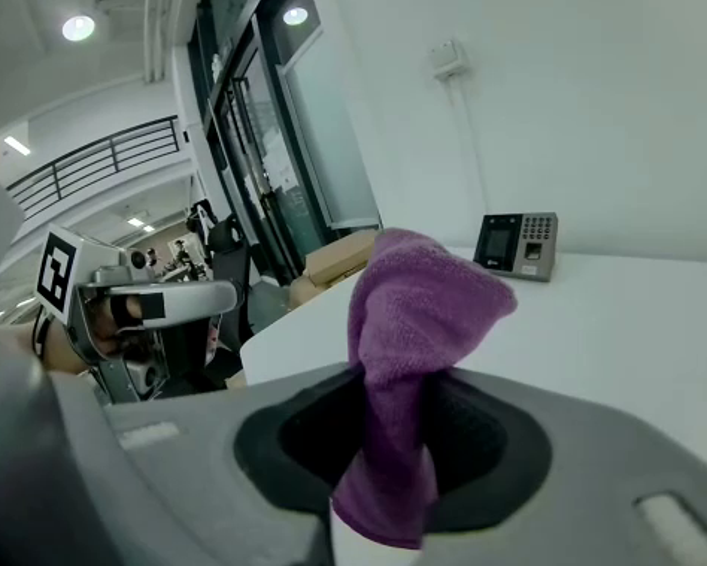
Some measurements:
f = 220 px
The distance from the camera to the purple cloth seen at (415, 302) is 3.6 in.
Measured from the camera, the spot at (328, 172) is 57.2 in away.
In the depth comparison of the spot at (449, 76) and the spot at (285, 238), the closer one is the spot at (449, 76).
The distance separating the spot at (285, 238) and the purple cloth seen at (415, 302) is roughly 94.9 in.
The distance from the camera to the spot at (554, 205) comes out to 14.9 in.
